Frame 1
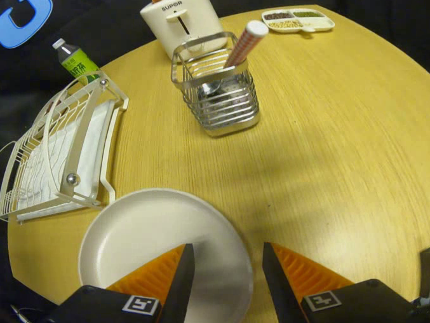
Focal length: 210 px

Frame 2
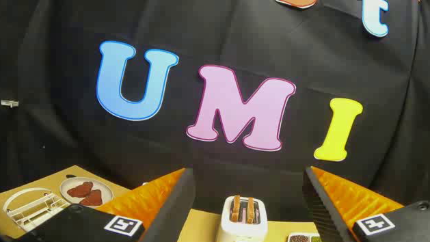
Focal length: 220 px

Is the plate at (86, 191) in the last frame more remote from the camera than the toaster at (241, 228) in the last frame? yes
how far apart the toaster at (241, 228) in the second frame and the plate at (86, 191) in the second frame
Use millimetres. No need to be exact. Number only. 516
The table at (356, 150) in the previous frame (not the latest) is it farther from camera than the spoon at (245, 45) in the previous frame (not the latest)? yes
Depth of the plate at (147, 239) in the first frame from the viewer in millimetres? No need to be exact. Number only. 202
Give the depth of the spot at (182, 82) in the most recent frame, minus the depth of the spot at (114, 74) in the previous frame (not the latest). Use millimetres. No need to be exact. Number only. 275
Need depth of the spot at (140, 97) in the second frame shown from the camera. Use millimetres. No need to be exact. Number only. 763
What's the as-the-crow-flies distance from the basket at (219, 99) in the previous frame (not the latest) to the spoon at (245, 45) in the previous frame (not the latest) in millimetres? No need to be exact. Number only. 83
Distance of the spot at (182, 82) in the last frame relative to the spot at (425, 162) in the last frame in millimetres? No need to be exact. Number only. 1052
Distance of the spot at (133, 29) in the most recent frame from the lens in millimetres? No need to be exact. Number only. 720
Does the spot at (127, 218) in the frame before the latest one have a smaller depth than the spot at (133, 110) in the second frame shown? yes
